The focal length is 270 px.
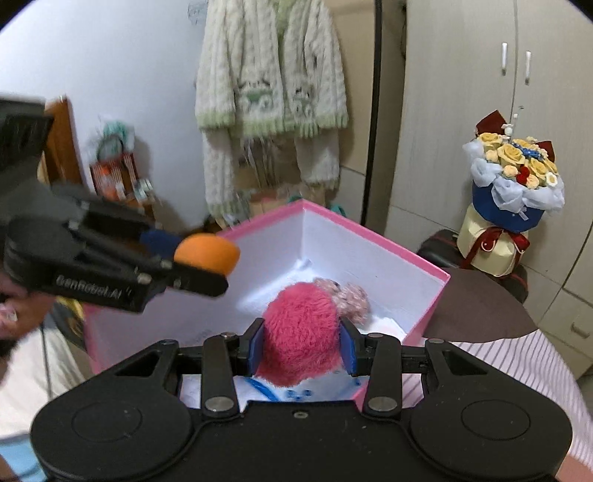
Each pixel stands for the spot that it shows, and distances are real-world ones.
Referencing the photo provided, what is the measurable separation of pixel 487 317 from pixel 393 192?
682mm

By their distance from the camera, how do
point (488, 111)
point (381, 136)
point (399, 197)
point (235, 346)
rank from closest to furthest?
point (235, 346)
point (488, 111)
point (399, 197)
point (381, 136)

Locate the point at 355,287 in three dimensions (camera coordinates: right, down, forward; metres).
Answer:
(0.058, 0.025, 0.282)

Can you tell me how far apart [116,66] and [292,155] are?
39.68 inches

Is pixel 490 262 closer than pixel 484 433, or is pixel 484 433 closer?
pixel 484 433

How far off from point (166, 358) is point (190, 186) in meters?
1.543

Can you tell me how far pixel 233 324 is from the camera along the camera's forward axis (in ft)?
1.060

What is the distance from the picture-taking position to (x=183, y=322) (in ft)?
0.953

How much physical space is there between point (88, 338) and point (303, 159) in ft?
3.611

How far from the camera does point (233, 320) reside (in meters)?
0.329

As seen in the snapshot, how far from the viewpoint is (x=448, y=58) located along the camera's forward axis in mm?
551

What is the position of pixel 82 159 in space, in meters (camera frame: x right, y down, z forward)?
(-1.051, -0.499, 0.959)

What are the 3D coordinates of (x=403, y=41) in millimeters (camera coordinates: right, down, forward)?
(420, -896, 790)

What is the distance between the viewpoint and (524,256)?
2.165ft

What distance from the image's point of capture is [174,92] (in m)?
1.080

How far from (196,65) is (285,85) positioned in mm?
671

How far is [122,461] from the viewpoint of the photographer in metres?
0.032

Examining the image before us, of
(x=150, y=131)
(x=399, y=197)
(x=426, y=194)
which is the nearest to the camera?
(x=426, y=194)

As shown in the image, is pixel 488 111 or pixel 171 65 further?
pixel 171 65

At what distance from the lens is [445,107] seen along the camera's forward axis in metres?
0.648

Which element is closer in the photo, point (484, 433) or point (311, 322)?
point (484, 433)

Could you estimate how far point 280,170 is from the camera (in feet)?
4.615

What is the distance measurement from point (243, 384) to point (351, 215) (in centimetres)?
109.3
